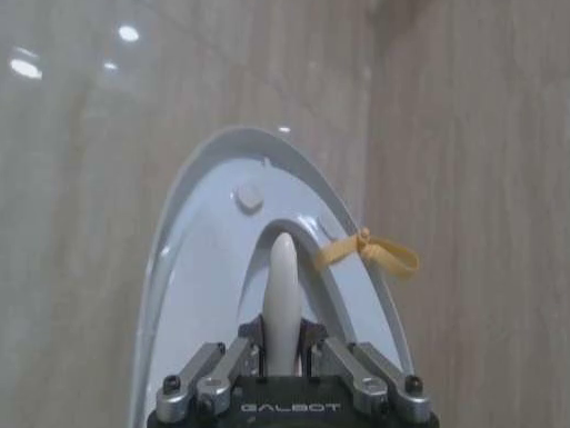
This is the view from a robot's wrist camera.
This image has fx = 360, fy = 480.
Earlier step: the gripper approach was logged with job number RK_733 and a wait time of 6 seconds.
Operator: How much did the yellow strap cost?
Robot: The photo doesn't show what the strap cost, so I can't tell.
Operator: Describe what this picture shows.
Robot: A robot gripper is in front of a large white rounded object that looks like a toilet seat or lid, with a yellow strap tied to its edge and beige-brown surfaces behind it.
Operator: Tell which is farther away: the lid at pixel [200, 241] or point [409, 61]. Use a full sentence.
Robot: In terms of distance to the camera, between the lid at pixel [200, 241] and point [409, 61] the larger belongs to point [409, 61].
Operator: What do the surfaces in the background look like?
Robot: They are beige-brown with a streaky pattern, and the part on the left is shiny and reflects lights.
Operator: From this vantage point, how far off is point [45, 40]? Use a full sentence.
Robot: Point [45, 40] is at a depth of 20.2 inches.
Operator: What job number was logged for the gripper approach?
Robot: Job number RK_733
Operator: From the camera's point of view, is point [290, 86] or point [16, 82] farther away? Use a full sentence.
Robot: For point [16, 82] versus point [290, 86], the deeper object is point [290, 86].
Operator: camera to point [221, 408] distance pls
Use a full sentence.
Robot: The distance from the camera to point [221, 408] is 4.7 inches.
